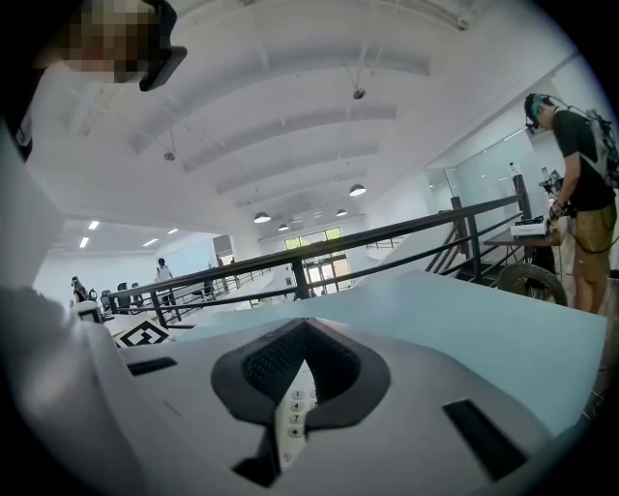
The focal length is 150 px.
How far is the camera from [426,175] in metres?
3.114

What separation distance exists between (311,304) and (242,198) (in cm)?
544.6

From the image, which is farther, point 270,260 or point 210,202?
point 210,202

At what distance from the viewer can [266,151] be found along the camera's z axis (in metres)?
3.405

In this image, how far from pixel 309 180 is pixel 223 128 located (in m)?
3.324

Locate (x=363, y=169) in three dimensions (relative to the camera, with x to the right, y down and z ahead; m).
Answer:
(2.005, -2.813, 4.870)

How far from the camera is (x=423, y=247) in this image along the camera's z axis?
229.4cm

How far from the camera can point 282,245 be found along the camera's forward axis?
7344mm

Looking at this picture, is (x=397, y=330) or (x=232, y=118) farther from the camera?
(x=232, y=118)

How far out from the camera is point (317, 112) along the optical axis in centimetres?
254.0

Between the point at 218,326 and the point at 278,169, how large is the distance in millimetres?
4577

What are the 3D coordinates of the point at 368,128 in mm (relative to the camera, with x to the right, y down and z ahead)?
(1579, -3072, 3081)

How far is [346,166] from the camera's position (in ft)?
14.993

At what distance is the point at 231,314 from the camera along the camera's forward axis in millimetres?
750

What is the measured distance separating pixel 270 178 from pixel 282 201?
152.8 cm

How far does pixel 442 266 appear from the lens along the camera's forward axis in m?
2.240

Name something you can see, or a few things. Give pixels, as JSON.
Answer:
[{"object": "keypad", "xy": [293, 408]}]

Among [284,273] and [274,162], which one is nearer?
[274,162]
